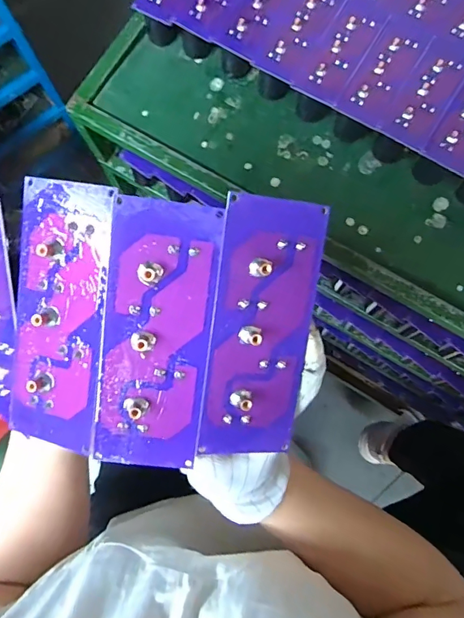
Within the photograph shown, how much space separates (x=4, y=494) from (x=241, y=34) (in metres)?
0.535

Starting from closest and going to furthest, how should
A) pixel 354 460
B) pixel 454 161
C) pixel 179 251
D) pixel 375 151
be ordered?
pixel 179 251 → pixel 454 161 → pixel 375 151 → pixel 354 460

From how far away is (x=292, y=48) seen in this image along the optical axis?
0.515m

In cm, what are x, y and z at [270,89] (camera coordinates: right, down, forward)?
(4.7, -26.8, 55.3)

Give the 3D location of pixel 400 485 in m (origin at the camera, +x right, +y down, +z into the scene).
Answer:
(0.388, 0.407, 1.042)

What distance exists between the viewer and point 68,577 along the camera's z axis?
28.2 centimetres

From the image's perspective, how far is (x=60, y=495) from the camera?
392 millimetres

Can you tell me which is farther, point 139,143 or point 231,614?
point 139,143

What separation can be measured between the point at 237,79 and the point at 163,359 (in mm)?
461

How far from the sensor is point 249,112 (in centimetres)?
55.7

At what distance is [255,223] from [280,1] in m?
0.445

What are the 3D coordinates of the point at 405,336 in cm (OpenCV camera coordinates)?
(23.5, 3.7, 61.4)

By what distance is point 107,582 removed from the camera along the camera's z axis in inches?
10.66

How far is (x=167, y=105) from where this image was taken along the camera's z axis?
0.564 m

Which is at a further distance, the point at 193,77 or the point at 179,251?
the point at 193,77

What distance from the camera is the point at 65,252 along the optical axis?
229mm

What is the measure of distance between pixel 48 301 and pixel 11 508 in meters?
0.249

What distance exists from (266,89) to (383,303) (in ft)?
0.995

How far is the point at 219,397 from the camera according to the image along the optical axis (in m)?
0.240

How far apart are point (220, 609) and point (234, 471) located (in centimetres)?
7.7

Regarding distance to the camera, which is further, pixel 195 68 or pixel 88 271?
pixel 195 68

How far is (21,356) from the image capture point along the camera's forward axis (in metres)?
0.245

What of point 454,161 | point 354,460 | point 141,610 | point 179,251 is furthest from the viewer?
point 354,460
